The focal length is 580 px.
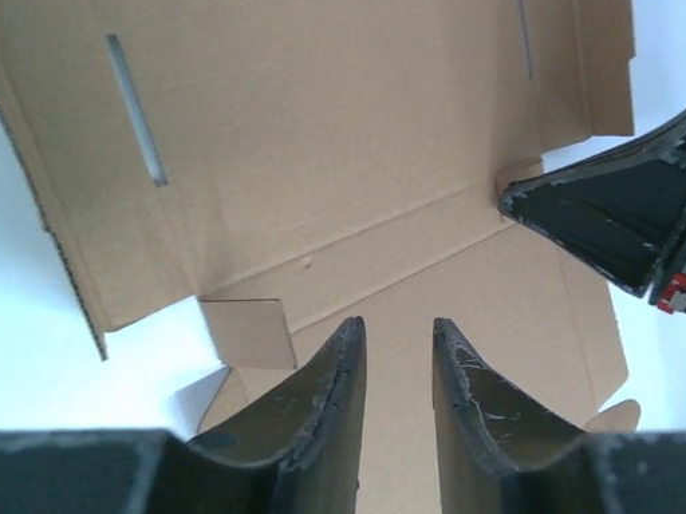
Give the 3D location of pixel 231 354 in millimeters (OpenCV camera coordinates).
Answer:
(-41, 36, 221)

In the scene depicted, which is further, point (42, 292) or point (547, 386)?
point (547, 386)

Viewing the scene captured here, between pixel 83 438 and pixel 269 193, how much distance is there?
195mm

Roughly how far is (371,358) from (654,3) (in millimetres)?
301

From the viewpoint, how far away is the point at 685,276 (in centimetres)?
23.0

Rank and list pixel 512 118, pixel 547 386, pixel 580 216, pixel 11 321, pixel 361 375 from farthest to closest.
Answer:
pixel 547 386 > pixel 512 118 > pixel 580 216 > pixel 11 321 > pixel 361 375

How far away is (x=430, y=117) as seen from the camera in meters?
0.266

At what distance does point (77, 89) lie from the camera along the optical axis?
191 millimetres

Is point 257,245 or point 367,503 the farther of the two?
point 367,503

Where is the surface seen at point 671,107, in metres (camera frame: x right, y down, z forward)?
(0.228, -0.104, 0.377)

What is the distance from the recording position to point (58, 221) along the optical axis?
0.627 ft

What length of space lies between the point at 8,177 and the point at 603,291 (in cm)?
31.6

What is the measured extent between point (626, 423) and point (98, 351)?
33.6cm

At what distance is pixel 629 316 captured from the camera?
1.210 feet

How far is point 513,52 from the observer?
0.291 meters

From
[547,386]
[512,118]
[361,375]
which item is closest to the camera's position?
[361,375]

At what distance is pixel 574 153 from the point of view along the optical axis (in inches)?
12.79

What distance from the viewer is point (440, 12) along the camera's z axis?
0.867 feet

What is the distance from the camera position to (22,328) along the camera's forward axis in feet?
0.618

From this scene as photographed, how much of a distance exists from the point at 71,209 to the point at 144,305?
0.039 metres

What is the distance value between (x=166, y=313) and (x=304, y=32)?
0.120 meters

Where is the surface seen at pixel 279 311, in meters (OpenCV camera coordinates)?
(-0.021, 0.019, 0.202)
